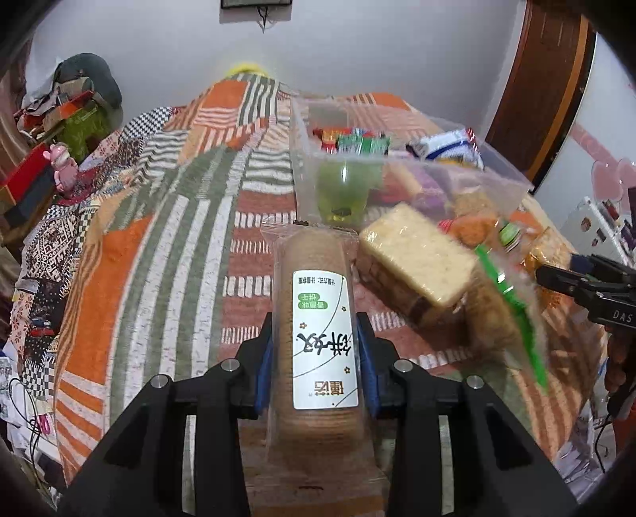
<question>Pick the nearer of the spot at pixel (292, 311) and the spot at pixel (165, 236).</question>
<answer>The spot at pixel (292, 311).</answer>
<question>Camera distance of the spot at pixel (426, 180) in inches?</question>
<answer>6.8 inches.</answer>
<question>i need the depth for the spot at pixel (240, 273)
Measure in inches.</question>
<answer>7.0 inches.</answer>
<question>How far back from the lens is the spot at pixel (510, 144) in inches?</question>
<answer>58.2 inches.</answer>
<question>Of the spot at pixel (224, 226) and the spot at pixel (223, 177), which has the smaller depth?</question>
<answer>The spot at pixel (224, 226).</answer>
